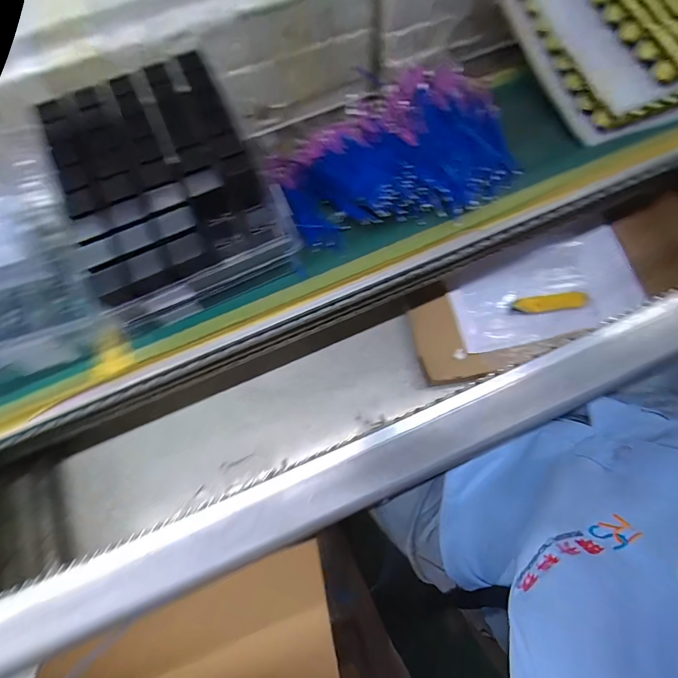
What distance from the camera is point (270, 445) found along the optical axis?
0.40 m

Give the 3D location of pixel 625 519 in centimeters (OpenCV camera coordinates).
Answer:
(17.1, 10.7, 20.2)

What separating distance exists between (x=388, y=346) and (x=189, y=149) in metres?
0.28

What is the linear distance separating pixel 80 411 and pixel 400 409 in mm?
313

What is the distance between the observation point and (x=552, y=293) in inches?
17.10

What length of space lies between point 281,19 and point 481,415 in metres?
0.45

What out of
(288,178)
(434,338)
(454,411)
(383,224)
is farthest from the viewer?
(434,338)

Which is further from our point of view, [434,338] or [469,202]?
[434,338]

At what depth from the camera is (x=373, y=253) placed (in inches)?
12.97

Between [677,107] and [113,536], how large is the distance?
71.9 cm

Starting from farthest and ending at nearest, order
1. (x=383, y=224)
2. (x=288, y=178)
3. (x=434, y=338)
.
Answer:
(x=434, y=338) → (x=288, y=178) → (x=383, y=224)

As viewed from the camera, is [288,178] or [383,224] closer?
[383,224]

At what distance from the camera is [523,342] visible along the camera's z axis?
410 millimetres

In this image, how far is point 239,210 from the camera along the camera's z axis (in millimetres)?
309

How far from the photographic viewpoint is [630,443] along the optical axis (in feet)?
0.80

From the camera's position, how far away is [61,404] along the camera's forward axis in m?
0.32

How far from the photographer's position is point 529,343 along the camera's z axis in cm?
40.8

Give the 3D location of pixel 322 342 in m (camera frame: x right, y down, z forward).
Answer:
(-0.020, 0.004, 0.429)

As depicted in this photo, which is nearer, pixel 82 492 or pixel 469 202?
pixel 469 202

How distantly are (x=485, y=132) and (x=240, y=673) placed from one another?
536 mm

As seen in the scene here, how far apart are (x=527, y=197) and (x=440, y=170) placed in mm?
94

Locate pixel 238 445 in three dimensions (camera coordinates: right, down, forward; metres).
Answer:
(-0.114, 0.122, 0.400)

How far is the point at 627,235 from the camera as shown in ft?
1.50
